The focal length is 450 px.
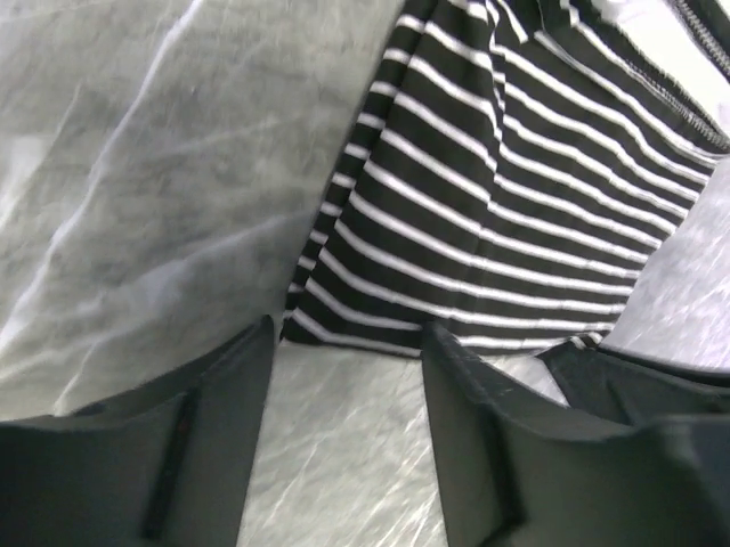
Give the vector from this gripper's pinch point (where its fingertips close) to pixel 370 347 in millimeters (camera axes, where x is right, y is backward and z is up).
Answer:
(8, -5, -7)

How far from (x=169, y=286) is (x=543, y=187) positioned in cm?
13.4

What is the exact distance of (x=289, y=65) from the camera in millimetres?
120

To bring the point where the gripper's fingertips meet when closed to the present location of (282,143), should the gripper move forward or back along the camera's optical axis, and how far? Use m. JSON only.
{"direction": "back", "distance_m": 0.022}

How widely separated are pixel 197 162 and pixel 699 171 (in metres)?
0.22

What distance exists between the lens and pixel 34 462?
4.8cm

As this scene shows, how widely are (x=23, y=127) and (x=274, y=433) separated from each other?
0.13 metres

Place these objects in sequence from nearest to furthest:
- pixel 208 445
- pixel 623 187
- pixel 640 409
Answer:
1. pixel 208 445
2. pixel 623 187
3. pixel 640 409

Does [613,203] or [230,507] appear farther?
[613,203]

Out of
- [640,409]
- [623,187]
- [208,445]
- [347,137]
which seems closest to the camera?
[208,445]

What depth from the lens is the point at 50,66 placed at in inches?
3.67

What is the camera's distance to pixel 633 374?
0.703 feet

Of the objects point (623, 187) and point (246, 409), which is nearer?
point (246, 409)

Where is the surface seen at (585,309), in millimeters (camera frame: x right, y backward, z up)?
(107, -213, -16)

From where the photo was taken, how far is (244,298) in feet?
0.47

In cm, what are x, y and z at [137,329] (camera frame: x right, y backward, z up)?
(-6.5, -12.8, -1.5)

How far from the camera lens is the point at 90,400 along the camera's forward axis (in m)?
0.13

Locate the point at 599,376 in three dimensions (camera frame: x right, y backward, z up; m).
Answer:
(0.117, -0.220, -0.050)

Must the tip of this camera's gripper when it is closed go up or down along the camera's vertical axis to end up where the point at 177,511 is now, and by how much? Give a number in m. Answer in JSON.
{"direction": "down", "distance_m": 0.023}

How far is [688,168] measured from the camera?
0.20 meters

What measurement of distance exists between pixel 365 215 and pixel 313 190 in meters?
0.02

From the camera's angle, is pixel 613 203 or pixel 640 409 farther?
pixel 640 409

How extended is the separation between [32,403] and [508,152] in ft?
0.54

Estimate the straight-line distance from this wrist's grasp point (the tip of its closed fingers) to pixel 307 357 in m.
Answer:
0.03

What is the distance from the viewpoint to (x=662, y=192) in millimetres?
203

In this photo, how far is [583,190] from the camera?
177 millimetres

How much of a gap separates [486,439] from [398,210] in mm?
78
